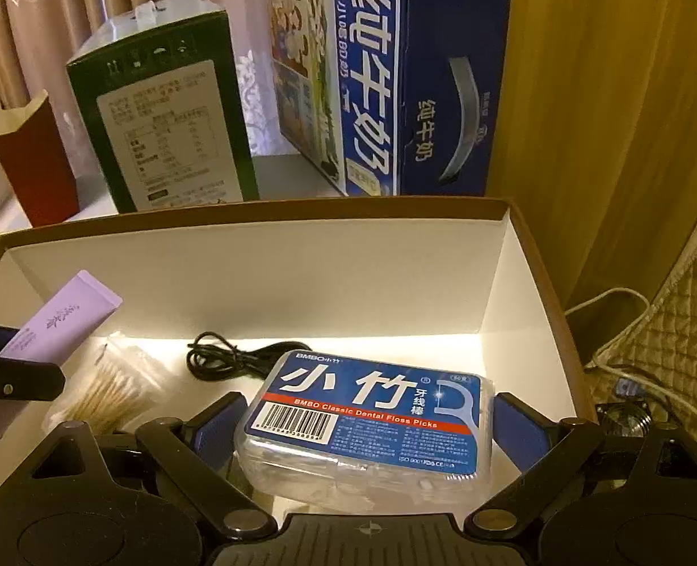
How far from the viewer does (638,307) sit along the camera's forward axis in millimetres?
643

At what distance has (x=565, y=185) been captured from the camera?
0.495 m

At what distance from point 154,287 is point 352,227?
0.140 m

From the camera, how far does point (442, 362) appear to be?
0.911 ft

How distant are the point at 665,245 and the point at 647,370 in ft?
0.698

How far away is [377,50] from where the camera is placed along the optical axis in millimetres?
254

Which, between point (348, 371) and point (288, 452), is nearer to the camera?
point (288, 452)

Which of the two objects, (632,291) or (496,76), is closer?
(496,76)

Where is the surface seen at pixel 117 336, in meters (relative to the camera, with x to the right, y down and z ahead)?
(-0.187, 0.041, 0.305)

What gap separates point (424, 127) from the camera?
27.5 centimetres

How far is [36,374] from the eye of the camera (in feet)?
0.499

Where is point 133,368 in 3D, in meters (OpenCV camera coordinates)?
(-0.157, 0.061, 0.277)

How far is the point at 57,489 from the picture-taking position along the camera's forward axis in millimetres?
54

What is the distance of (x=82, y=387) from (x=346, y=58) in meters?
0.325

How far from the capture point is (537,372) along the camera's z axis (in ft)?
0.584

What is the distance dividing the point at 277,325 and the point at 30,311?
202 millimetres

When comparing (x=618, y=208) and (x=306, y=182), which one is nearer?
(x=306, y=182)
